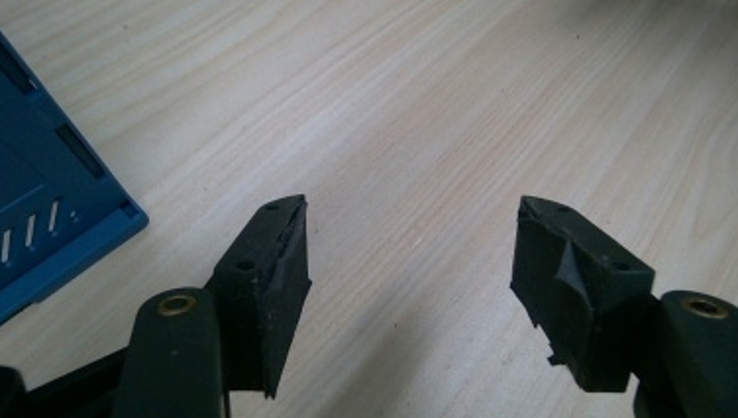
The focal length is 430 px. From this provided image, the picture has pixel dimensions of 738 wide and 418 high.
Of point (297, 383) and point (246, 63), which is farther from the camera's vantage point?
point (246, 63)

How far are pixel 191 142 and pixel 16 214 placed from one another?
0.195 ft

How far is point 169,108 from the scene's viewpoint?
0.529 ft

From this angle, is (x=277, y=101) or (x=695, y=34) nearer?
(x=277, y=101)

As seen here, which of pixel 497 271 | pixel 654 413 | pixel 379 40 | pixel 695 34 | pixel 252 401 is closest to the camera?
pixel 654 413

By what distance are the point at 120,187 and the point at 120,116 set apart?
0.131 ft

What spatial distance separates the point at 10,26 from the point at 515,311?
0.219 meters

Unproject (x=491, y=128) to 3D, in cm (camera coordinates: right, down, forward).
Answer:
(5.2, -3.4, 17.8)

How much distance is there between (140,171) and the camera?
14.8 cm

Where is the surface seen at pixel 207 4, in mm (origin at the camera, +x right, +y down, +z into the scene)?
(-71, -90, 188)

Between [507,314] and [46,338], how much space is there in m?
0.140

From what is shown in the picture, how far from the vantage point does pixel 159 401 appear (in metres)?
0.049

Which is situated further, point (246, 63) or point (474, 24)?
point (474, 24)

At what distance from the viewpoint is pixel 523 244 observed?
97 millimetres

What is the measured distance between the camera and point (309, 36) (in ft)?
0.614

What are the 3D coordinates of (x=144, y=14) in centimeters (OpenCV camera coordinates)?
(-9.5, -8.2, 18.0)

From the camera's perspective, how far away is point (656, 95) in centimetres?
20.0

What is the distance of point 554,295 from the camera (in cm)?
8.5

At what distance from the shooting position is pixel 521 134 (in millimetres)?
178

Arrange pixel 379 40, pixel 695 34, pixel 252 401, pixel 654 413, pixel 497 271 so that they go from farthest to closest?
pixel 695 34, pixel 379 40, pixel 497 271, pixel 252 401, pixel 654 413

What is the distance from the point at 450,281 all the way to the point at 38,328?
0.411 feet

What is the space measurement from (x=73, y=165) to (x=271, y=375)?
83 millimetres

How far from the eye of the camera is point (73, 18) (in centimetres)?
17.5
